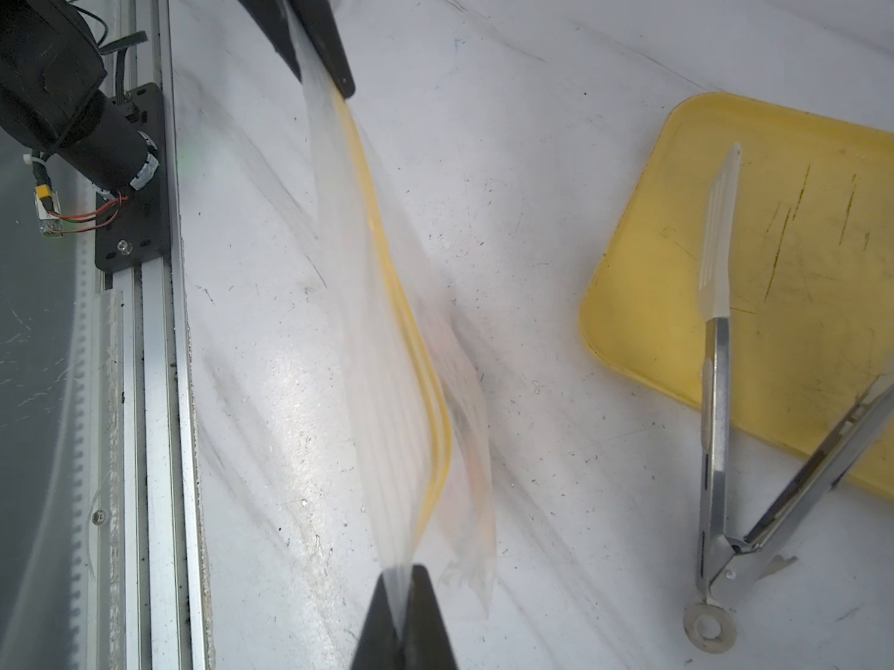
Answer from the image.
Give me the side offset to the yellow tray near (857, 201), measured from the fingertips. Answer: Right 12.0 in.
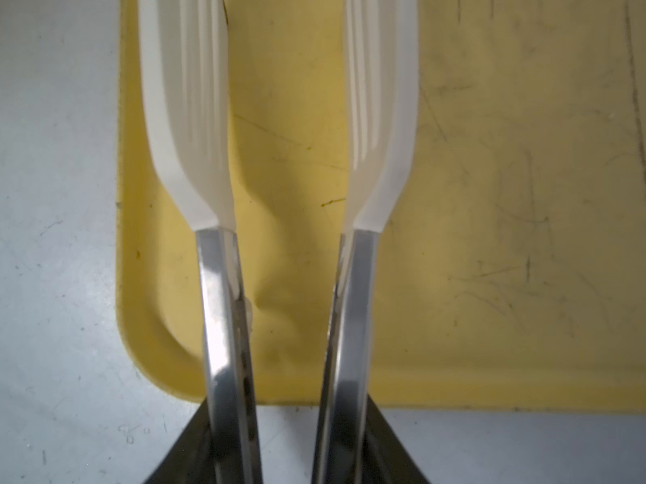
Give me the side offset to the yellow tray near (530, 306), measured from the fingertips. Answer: Right 3.9 in.
